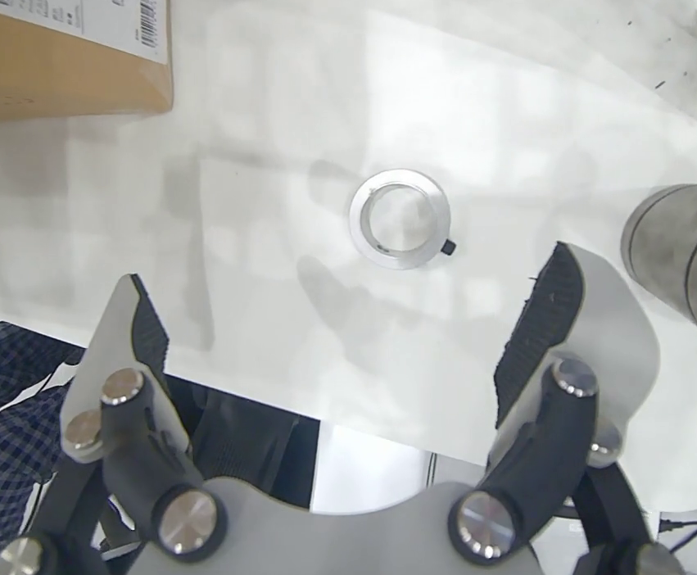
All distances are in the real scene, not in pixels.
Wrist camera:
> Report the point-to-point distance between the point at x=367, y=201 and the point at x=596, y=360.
5.5 inches
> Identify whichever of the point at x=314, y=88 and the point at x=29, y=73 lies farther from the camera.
the point at x=314, y=88
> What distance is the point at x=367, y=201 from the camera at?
7.8 inches
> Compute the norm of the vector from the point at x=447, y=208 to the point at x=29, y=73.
7.2 inches
